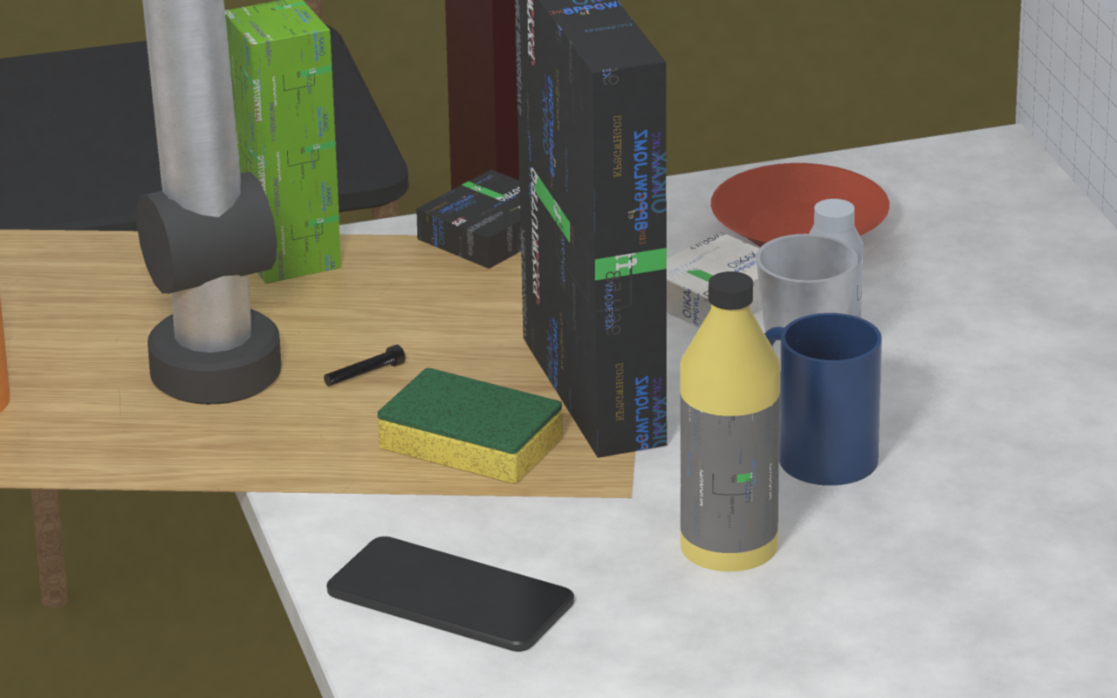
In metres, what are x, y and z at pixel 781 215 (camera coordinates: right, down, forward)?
(0.178, -0.106, 3.136)

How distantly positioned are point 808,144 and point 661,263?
94.77 inches

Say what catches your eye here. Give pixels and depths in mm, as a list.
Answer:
- box [288,128]: 3001 mm

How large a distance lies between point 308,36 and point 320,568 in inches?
18.57

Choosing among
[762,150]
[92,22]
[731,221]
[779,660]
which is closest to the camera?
[779,660]

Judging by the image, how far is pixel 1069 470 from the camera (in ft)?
9.186

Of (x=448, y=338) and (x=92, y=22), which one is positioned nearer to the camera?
(x=448, y=338)

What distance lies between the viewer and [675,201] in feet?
10.395

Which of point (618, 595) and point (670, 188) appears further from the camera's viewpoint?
point (670, 188)

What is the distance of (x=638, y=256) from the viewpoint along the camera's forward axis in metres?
2.751

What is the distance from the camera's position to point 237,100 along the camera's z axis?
118.90 inches

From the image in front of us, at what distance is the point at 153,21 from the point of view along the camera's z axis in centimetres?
278.6

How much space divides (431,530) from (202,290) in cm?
27.2

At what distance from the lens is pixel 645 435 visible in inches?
111.24

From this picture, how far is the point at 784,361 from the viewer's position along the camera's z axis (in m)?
2.763

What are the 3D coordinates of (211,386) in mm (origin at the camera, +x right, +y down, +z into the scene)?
(-255, 27, 2885)

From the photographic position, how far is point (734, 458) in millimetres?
2647

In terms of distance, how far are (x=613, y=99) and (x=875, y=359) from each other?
266mm
